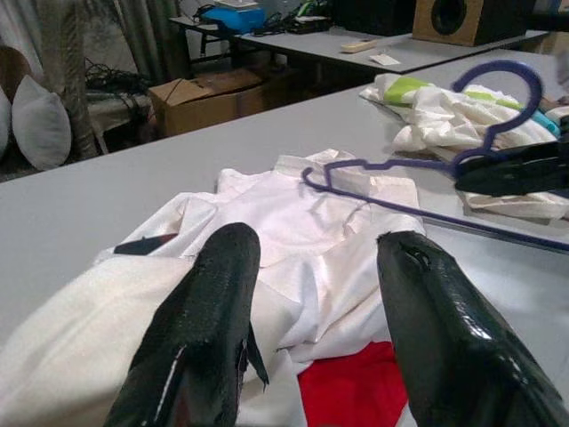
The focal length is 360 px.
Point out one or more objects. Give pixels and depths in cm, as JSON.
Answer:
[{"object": "speaker", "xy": [462, 18], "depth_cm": 98.4}]

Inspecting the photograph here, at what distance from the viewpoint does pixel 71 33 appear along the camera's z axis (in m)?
1.04

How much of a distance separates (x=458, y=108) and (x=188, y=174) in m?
0.37

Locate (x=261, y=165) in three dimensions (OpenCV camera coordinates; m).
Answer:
(-0.037, -0.066, 0.511)

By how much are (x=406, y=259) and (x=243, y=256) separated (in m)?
0.04

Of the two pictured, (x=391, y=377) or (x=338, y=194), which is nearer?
(x=391, y=377)

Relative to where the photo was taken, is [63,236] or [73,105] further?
[73,105]

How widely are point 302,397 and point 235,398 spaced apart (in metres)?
0.16

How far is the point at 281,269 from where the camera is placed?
257mm

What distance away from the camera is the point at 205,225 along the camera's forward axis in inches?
12.99

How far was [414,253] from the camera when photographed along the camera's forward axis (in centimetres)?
7.9

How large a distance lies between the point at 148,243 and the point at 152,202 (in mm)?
149

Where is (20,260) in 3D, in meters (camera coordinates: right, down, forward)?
(-0.273, 0.048, 0.368)

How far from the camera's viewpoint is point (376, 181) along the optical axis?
0.45 m

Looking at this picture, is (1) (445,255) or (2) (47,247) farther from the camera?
(2) (47,247)

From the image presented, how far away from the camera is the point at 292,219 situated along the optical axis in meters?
0.38

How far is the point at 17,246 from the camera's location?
385 mm

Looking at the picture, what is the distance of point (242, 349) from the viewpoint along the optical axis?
0.261 feet
